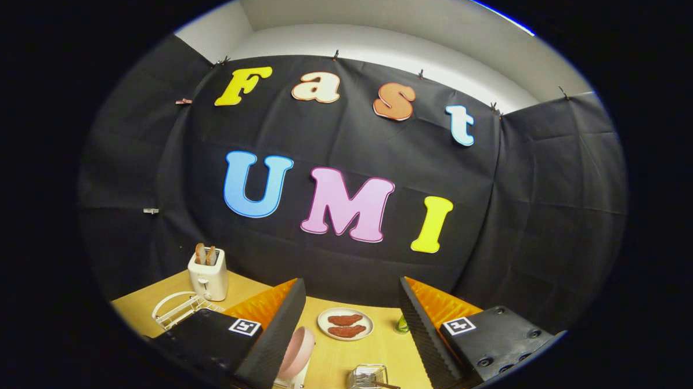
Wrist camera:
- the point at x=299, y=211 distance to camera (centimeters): 76.0
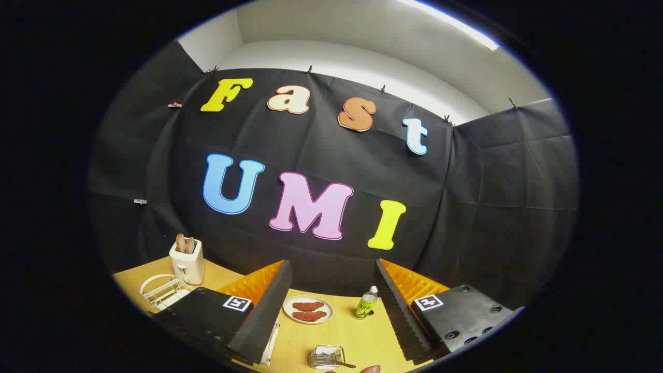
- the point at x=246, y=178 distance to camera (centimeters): 71.0
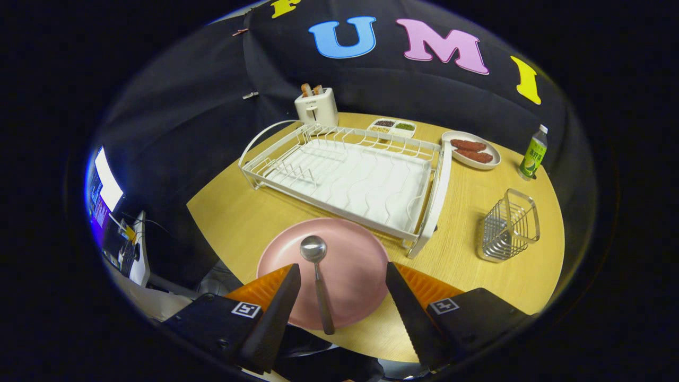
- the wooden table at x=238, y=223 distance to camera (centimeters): 34.3
